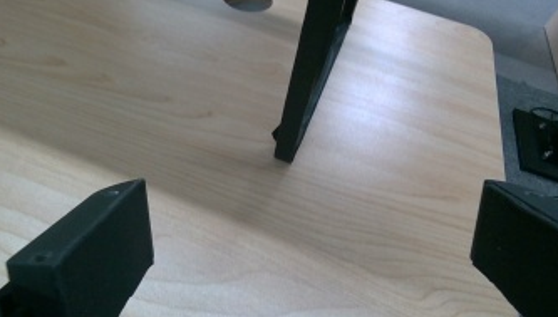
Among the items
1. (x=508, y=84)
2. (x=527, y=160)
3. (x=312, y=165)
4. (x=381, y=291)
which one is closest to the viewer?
(x=381, y=291)

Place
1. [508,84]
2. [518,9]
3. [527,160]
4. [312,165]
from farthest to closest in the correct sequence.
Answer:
[518,9], [508,84], [527,160], [312,165]

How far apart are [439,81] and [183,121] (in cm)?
20.9

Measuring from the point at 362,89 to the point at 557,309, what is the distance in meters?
0.226

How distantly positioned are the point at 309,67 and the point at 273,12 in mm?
190

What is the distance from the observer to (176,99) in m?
0.243

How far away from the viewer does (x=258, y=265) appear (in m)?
0.179

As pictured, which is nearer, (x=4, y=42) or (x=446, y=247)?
(x=446, y=247)

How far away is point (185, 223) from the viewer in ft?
0.614

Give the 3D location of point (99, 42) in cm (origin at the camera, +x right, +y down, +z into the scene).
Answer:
(-13.0, -8.4, 26.8)

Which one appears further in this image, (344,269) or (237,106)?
(237,106)

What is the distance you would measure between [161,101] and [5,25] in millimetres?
134

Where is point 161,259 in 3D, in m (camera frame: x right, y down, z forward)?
(-0.056, 0.048, 0.174)

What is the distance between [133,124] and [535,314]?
213mm

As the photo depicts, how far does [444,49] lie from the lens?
0.334 m

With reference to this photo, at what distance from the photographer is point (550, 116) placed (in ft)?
4.274

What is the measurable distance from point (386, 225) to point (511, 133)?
48.95 inches

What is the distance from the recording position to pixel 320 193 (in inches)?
8.36

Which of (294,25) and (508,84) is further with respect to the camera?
(508,84)

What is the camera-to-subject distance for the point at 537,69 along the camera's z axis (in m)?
1.506

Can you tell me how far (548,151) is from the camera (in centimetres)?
113.7

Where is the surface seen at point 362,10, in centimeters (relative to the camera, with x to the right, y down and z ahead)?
(8.1, -14.2, 35.5)

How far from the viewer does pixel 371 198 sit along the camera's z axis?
21.6 centimetres
